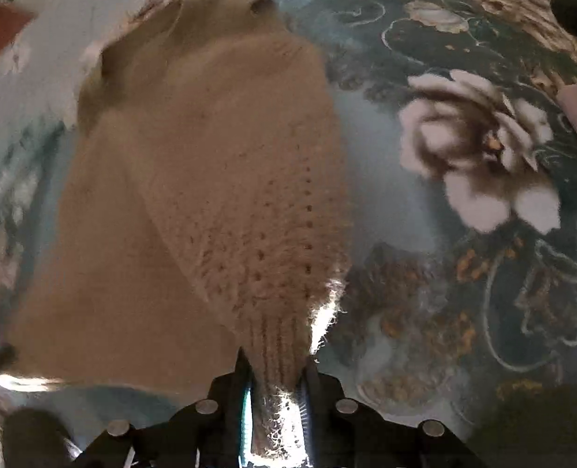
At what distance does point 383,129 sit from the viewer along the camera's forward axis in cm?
21.2

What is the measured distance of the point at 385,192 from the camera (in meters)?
0.20

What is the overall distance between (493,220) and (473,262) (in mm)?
36

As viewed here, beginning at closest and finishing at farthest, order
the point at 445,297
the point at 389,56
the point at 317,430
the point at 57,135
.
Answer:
the point at 317,430
the point at 445,297
the point at 389,56
the point at 57,135

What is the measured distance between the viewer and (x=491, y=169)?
17.5cm

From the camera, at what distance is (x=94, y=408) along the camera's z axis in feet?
0.75

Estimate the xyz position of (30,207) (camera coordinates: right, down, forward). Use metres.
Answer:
(-0.541, -0.084, 0.425)

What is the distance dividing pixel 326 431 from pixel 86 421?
1.147ft

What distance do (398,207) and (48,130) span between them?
66.6cm

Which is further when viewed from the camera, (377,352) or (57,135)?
(57,135)

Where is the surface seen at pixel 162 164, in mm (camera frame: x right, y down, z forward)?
(-110, -65, 234)

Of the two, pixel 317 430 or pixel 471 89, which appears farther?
pixel 471 89

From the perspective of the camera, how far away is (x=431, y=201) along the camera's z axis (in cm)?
18.5

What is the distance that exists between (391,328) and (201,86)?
275 mm

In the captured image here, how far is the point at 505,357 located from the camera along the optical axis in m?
0.14

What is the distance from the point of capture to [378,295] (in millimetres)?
180

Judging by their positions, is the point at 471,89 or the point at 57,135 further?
the point at 57,135

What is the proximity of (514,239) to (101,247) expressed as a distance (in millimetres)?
364

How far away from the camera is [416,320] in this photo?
6.60 inches

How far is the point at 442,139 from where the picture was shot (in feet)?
0.64

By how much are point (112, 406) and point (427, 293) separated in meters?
0.32

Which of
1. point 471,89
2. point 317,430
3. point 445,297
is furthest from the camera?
point 471,89

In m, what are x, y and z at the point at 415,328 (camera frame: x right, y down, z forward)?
(0.084, 0.058, 0.167)
